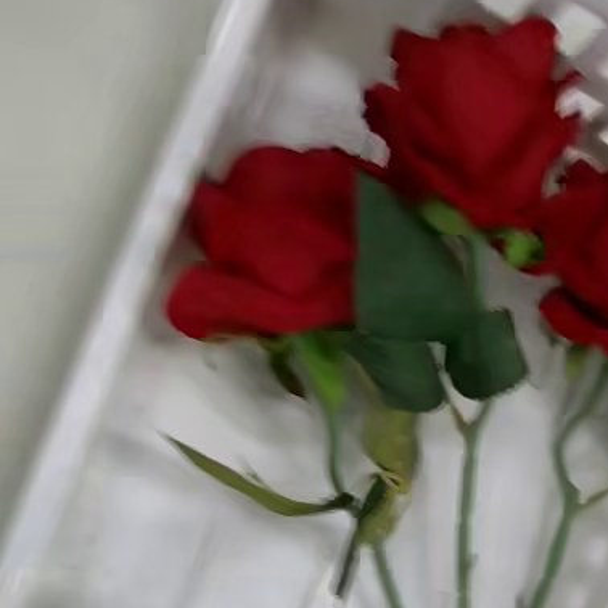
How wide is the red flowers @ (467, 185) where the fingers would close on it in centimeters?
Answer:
~6.1 cm
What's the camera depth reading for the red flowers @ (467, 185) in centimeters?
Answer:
~20.2 cm
